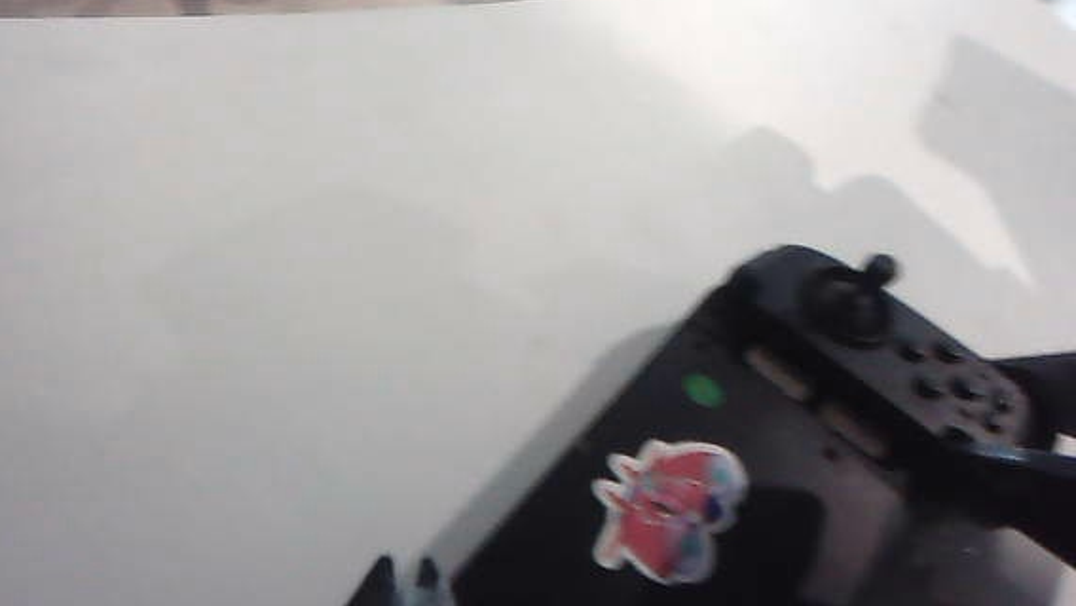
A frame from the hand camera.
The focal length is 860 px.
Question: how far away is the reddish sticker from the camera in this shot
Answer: Maybe 232 millimeters.

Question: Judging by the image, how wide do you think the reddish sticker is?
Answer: Roughly 36 millimeters.

